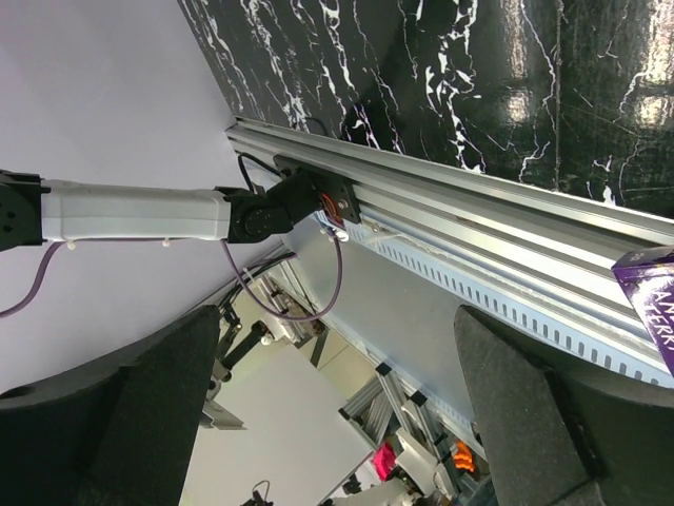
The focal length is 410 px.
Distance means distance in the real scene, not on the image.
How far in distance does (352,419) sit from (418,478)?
5.038ft

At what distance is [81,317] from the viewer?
30.61 inches

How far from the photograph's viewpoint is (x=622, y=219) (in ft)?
0.840

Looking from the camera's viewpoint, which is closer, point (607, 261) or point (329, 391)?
point (607, 261)

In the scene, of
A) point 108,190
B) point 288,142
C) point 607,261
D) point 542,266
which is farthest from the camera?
point 288,142

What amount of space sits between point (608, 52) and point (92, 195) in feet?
1.477

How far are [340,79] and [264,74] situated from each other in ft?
0.550

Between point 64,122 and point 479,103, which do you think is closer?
point 479,103

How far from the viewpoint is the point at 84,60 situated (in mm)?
636

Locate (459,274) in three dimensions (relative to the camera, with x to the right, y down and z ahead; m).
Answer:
(0.126, 0.018, 0.439)

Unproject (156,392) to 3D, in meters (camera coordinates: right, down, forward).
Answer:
(-0.043, 0.032, 0.096)

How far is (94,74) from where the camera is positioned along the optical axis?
0.650m

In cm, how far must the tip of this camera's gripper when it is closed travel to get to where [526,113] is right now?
20.3

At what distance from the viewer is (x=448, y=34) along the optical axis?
0.276m

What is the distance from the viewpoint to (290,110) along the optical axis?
0.531 meters

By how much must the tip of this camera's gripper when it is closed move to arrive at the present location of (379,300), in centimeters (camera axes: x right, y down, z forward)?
(6.6, 5.3, 53.8)

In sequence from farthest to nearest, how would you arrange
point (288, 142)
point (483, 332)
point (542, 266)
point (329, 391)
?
point (329, 391)
point (288, 142)
point (542, 266)
point (483, 332)

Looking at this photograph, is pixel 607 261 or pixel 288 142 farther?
pixel 288 142

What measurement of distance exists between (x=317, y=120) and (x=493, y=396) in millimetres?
434

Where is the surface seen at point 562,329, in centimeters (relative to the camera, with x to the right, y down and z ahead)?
(19.4, 6.3, 35.8)

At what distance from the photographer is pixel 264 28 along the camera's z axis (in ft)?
1.510

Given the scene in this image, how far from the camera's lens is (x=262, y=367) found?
2.876 meters

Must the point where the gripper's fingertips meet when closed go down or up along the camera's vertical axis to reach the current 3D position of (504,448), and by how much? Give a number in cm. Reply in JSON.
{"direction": "down", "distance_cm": 2.9}

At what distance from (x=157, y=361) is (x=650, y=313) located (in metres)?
0.258

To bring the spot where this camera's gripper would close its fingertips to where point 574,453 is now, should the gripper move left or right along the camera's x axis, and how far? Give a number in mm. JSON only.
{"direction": "right", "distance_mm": 44}

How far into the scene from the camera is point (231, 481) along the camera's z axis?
2277 mm

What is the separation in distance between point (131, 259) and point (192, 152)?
238 mm
